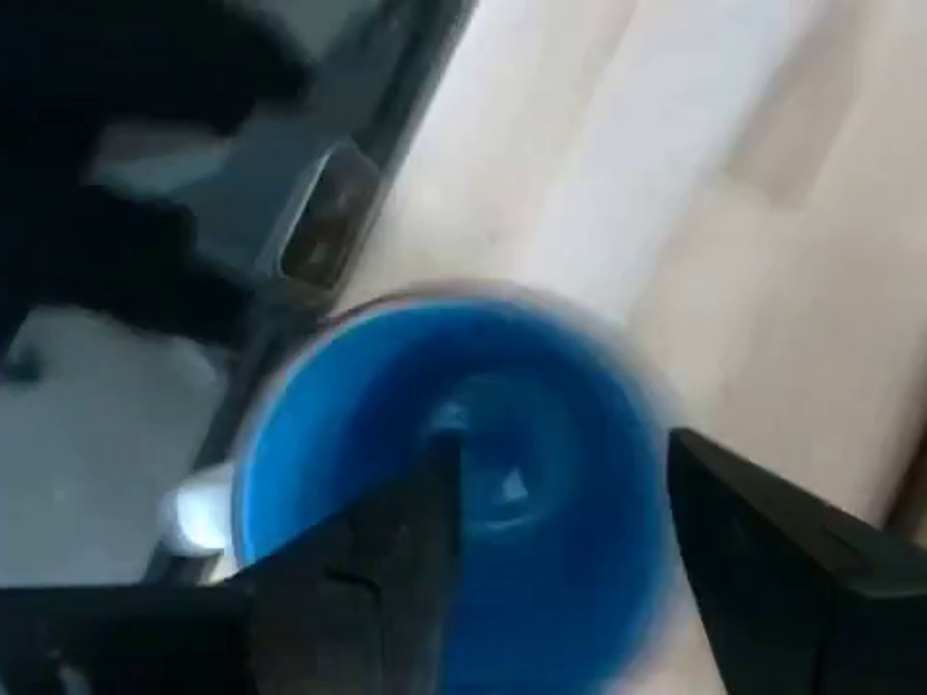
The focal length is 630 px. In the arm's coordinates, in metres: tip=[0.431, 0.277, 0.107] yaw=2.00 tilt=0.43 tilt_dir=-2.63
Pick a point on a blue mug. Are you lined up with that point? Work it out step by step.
Blue mug: at (532, 551)
Going straight down, the gripper lands at: (557, 427)
Gap right in the picture ≈ -0.009 m
Gap up in the picture ≈ -0.038 m
Picture right, in the arm's axes = (cos(yaw), sin(yaw)) = (cos(2.00), sin(2.00)) = (-0.416, 0.909)
Picture up, in the arm's axes = (-sin(yaw), cos(yaw)) = (-0.909, -0.416)
Move = gap right · picture right + gap up · picture up = -0.009 · (-0.416, 0.909) + (-0.038) · (-0.909, -0.416) = (0.038, 0.008) m
New position = tip + move = (0.431, 0.277) + (0.038, 0.008) = (0.469, 0.285) m
Distance to move = √(0.038² + 0.008²) = 0.039 m
Lined up (within 0.02 m)? 0.039 ≥ 0.02, so no
